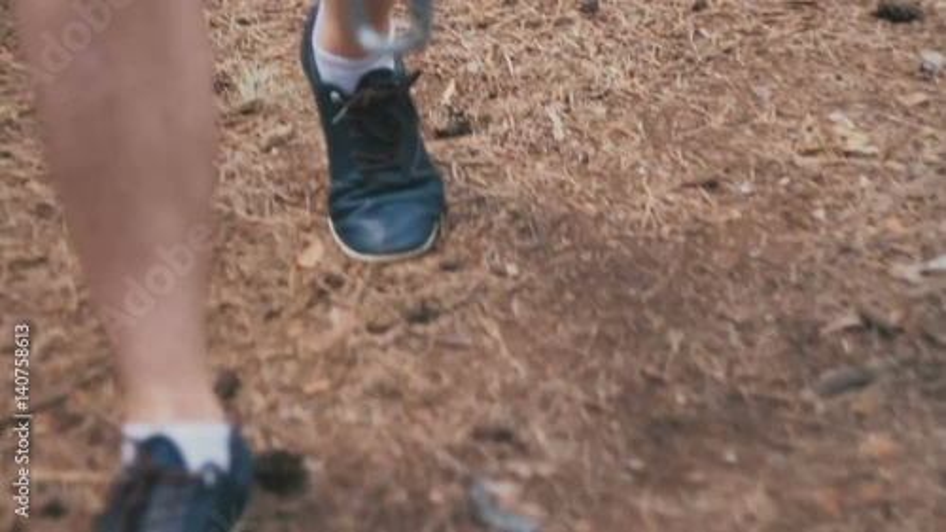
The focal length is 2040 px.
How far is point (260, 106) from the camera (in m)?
2.17
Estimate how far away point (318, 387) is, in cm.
172.9
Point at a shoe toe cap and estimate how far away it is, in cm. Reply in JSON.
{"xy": [386, 231], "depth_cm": 189.6}
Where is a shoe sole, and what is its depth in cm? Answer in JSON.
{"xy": [386, 256], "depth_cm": 188.9}
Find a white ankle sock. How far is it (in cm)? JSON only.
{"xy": [186, 440], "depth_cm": 150.9}
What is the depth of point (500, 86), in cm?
221.4
